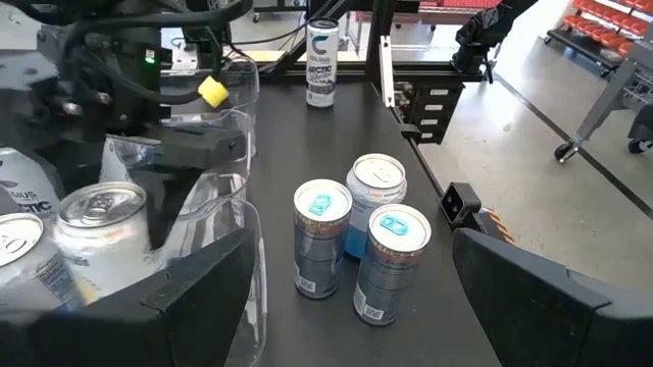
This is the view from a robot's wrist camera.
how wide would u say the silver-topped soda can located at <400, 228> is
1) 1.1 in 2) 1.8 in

2) 1.8 in

